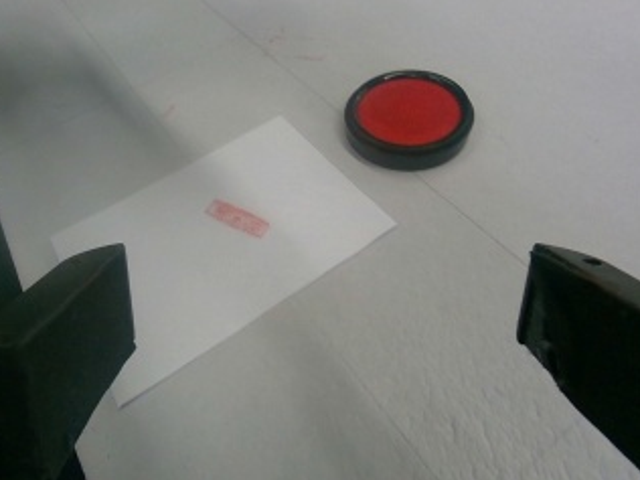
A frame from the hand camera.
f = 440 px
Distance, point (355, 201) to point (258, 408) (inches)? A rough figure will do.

Approx. 4 in

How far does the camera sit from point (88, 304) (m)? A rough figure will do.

Approx. 0.07 m

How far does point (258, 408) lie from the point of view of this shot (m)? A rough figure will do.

Approx. 0.17 m

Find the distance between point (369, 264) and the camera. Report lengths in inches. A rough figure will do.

Approx. 8 in

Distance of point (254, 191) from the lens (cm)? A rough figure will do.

Approx. 24 cm

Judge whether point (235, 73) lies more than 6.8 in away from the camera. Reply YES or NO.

YES

